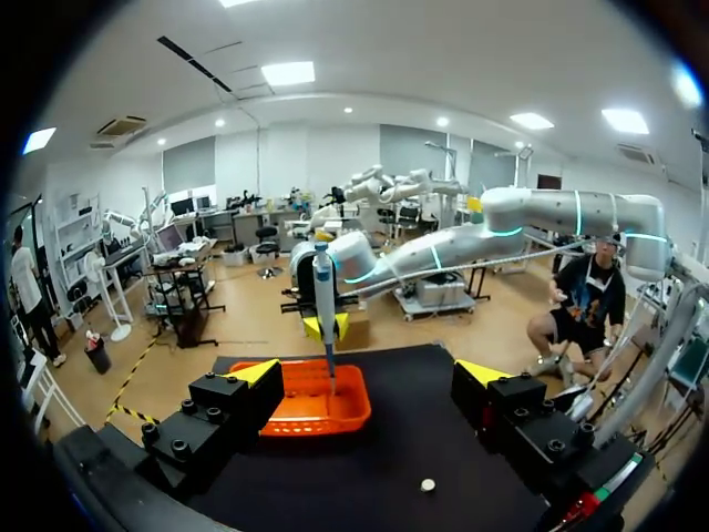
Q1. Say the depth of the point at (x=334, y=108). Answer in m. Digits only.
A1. 3.29

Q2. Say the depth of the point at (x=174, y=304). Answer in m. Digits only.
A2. 1.79

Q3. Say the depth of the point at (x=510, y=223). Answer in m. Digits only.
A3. 0.44

